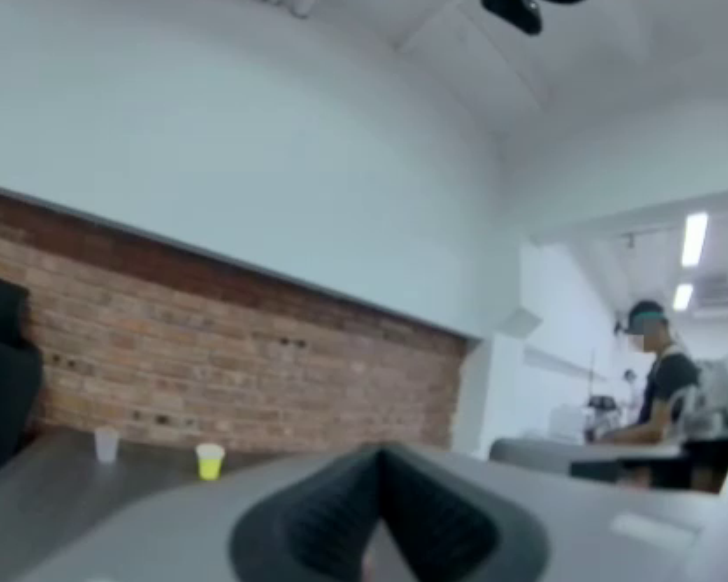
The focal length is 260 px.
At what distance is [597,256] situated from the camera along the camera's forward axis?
9.406 feet

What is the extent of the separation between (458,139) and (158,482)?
2114 millimetres

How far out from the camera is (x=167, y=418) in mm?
696

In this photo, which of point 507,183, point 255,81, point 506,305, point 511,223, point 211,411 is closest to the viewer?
point 211,411

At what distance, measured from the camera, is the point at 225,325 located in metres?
0.850

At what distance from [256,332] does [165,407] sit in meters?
0.402

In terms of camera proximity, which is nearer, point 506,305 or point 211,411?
point 211,411

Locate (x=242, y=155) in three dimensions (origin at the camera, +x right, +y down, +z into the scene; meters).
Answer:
(-0.413, -0.468, 0.823)

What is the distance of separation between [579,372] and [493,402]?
226.5 cm

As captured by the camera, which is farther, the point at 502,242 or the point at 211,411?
the point at 502,242

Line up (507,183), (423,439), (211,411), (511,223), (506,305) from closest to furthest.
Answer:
(211,411)
(423,439)
(506,305)
(511,223)
(507,183)

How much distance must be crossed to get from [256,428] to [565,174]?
210.4 cm

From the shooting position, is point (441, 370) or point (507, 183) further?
point (507, 183)

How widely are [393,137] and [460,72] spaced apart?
875 mm

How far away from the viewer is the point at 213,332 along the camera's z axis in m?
0.825

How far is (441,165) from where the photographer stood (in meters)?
1.384

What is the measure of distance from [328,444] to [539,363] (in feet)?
6.556

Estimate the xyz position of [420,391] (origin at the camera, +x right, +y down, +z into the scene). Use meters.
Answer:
(0.285, 0.514, 1.268)

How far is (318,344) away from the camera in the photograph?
1.021 meters

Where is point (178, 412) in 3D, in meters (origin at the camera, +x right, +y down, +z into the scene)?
(-0.616, 0.387, 0.718)

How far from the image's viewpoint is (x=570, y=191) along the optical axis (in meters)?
1.291

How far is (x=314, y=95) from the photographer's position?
39.49 inches

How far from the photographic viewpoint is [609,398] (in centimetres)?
206.2
